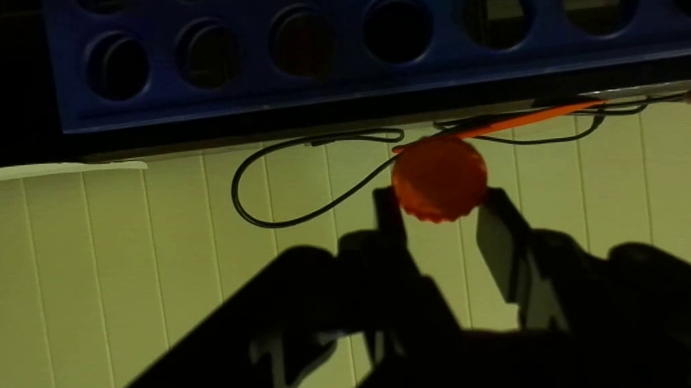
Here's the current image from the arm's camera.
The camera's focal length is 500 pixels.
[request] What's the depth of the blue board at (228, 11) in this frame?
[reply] Approximately 17.8 cm.
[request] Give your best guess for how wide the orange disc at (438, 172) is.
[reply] My estimate is 3.0 cm.
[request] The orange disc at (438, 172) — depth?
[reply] That's 16.0 cm.
